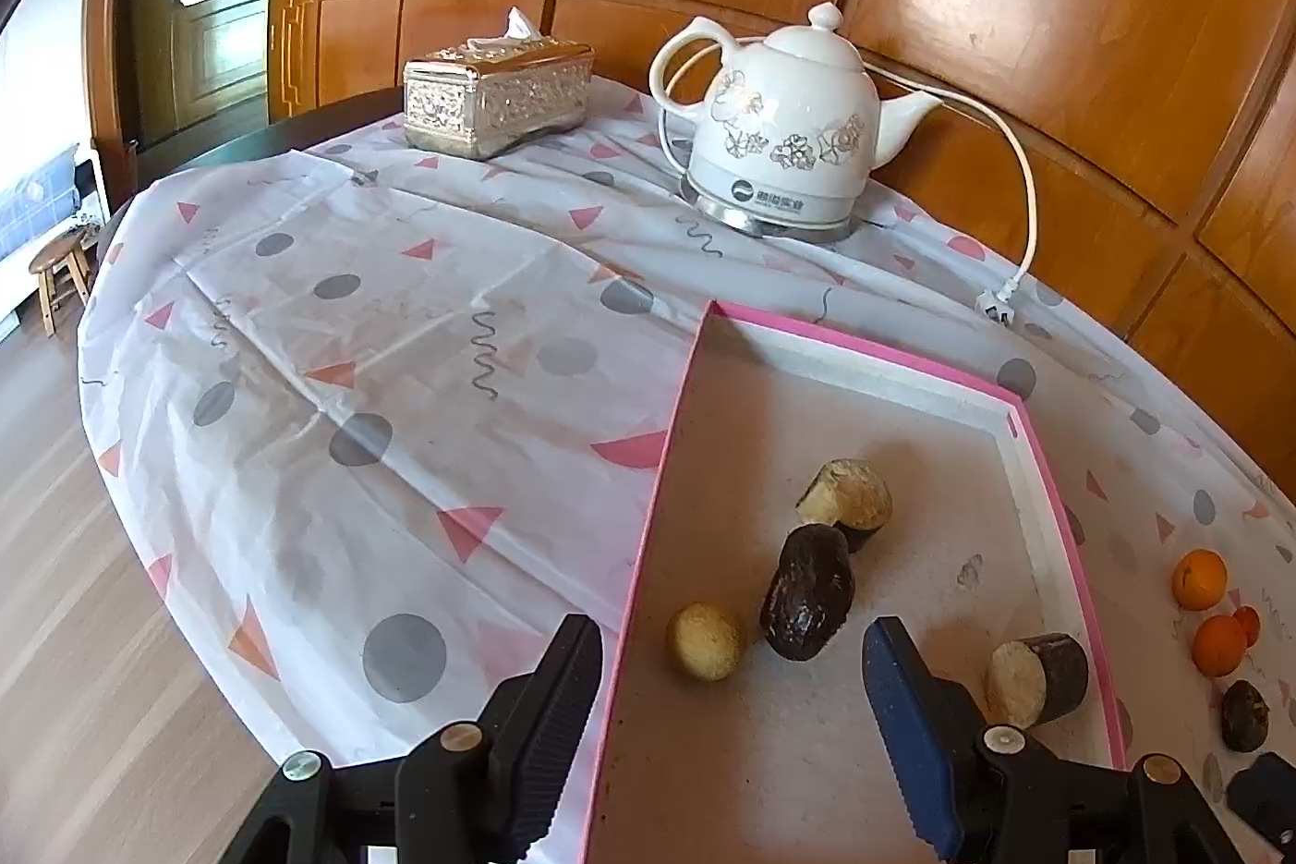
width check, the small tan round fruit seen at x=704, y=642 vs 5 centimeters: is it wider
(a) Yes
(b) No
b
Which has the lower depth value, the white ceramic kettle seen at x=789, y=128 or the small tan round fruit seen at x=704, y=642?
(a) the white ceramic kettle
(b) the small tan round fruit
b
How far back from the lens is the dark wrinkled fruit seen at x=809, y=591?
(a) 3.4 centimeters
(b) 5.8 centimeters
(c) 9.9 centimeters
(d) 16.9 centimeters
d
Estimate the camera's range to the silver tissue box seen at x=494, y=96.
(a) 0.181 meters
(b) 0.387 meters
b
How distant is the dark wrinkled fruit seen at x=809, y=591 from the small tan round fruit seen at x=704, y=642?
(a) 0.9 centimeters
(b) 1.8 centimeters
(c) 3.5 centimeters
c
